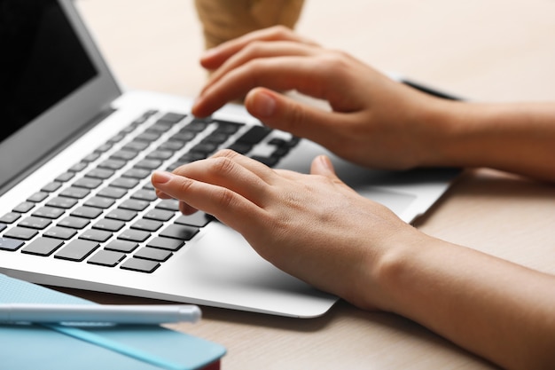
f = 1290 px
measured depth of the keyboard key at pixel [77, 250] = 28 inches.
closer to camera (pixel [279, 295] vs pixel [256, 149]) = Pixel [279, 295].
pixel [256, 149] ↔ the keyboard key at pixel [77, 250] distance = 7 inches.
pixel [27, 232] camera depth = 29 inches.
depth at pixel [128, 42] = 42 inches.
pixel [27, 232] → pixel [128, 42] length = 14 inches.
